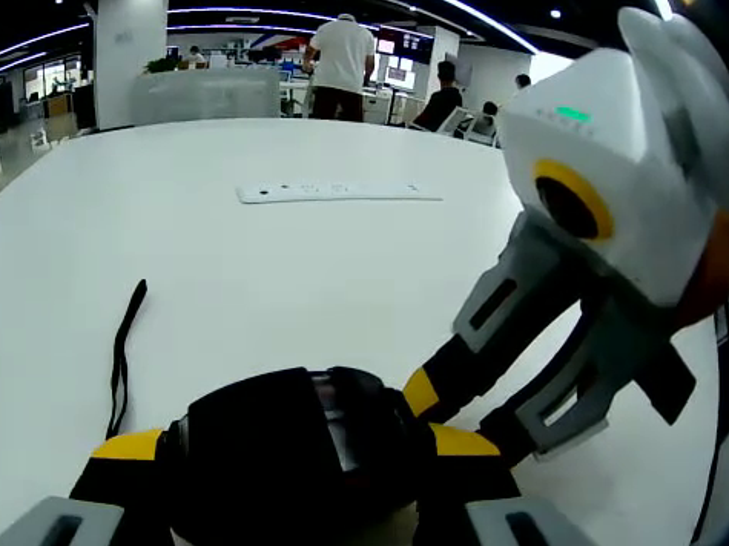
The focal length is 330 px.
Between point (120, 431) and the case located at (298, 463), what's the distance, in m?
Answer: 0.122 m
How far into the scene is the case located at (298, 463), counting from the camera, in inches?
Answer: 2.5 in
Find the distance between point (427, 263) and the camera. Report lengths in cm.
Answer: 31.4 cm
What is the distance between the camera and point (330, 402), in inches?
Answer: 3.1 in
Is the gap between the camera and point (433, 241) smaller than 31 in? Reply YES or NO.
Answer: YES
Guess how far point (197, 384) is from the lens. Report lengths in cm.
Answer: 15.3 cm
